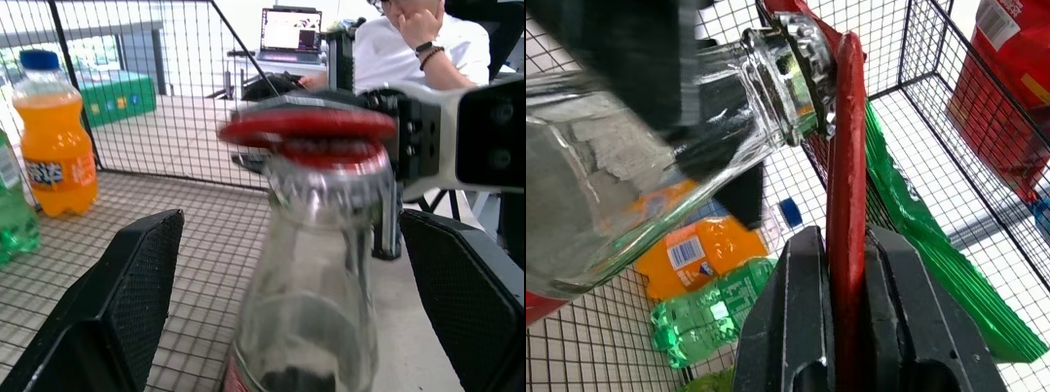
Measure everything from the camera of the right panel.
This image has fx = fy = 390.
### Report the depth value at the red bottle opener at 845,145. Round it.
0.07 meters

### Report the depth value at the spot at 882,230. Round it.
0.08 meters

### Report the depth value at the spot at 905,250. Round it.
0.08 meters

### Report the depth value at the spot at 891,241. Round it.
0.08 meters

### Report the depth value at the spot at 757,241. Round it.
0.41 meters

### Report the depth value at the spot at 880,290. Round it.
0.07 meters

